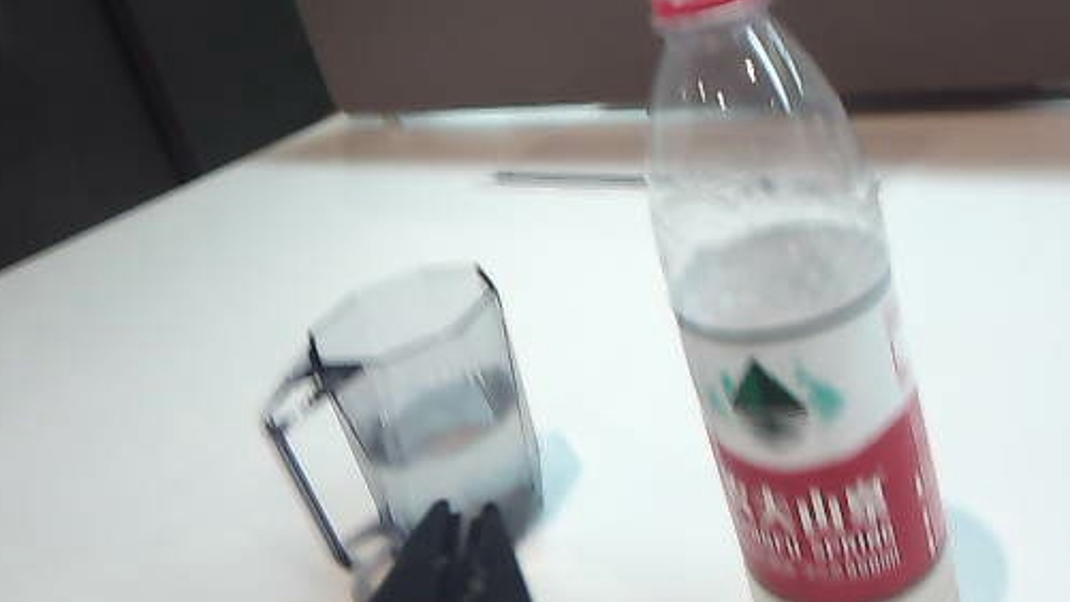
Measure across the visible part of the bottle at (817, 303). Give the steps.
Physical size ≈ 5.8 cm
Opposite edges: (680, 332), (894, 287)
Size in the image = sqrt((894 - 680)^2 + (332 - 287)^2) = 219 px
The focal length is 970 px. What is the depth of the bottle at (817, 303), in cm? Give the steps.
Depth = focal length * physical size / size in the image = 970 * 5.8 / 219 = 25.7 cm
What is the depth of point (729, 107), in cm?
24.4
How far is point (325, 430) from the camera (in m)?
0.541
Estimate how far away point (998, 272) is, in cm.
49.5
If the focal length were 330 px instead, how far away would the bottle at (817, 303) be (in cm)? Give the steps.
Depth = focal length * physical size / size in the image = 330 * 5.8 / 219 = 8.7 cm
